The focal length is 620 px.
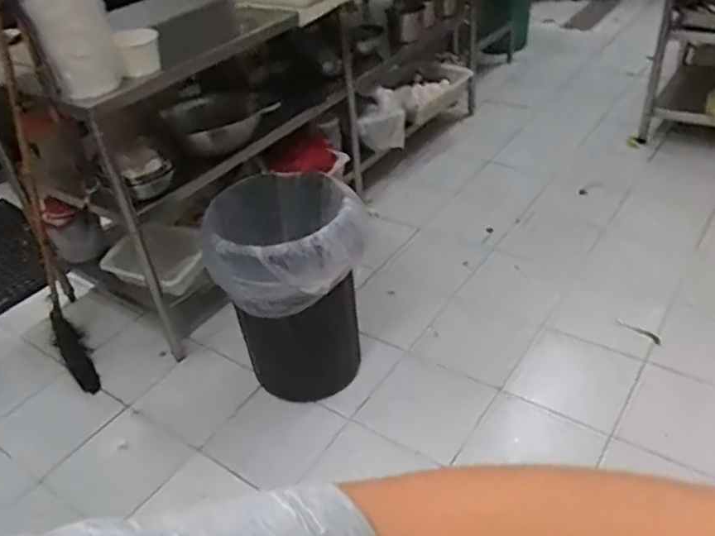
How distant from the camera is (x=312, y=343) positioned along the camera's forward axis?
180.8 cm

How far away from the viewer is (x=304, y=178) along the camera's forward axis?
5.724ft

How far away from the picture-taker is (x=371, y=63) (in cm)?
272.9

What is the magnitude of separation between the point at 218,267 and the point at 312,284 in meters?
0.244

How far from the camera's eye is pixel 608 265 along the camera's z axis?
2.240 metres

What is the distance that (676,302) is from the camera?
2060 millimetres

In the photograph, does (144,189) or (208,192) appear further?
(208,192)

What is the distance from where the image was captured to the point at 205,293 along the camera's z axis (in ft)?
7.134

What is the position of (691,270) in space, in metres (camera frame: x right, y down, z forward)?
(1.137, 0.007, 2.168)

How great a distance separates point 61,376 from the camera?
226.0 centimetres

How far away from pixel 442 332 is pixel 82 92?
131.1 cm

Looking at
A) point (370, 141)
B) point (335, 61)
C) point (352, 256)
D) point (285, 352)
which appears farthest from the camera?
point (370, 141)

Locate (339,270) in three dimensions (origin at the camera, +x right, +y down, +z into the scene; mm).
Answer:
(-48, 8, 1639)

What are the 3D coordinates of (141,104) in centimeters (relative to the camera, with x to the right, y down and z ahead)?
(-64.1, -48.3, 182.2)

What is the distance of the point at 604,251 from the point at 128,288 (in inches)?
68.82

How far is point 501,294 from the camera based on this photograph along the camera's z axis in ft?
7.216

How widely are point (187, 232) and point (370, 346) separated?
0.708 meters

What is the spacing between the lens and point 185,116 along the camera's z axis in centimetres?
210.4

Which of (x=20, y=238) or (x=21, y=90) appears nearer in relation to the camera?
(x=21, y=90)

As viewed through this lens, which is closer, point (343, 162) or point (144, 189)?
point (144, 189)

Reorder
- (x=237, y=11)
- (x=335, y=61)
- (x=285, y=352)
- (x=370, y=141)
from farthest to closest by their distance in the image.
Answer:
(x=370, y=141) → (x=335, y=61) → (x=237, y=11) → (x=285, y=352)

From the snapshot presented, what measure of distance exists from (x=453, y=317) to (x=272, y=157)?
2.867 feet

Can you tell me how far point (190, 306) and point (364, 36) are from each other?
129.3 centimetres
